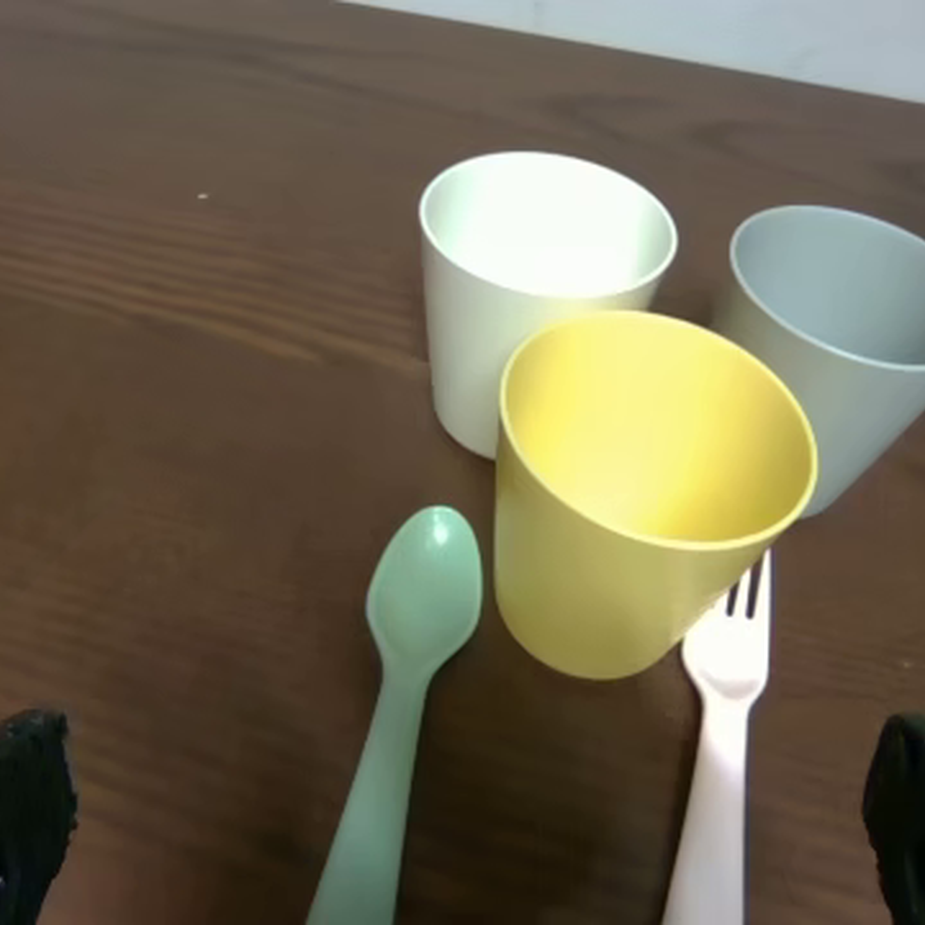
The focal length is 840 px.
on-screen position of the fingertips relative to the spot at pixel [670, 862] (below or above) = above
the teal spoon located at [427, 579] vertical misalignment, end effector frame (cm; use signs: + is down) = 6.9
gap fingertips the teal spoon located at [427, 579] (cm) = 15.5
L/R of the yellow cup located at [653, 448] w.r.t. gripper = right
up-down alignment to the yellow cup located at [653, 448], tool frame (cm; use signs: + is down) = 3.1
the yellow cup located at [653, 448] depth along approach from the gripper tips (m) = 0.151
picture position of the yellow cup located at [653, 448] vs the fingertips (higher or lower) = higher
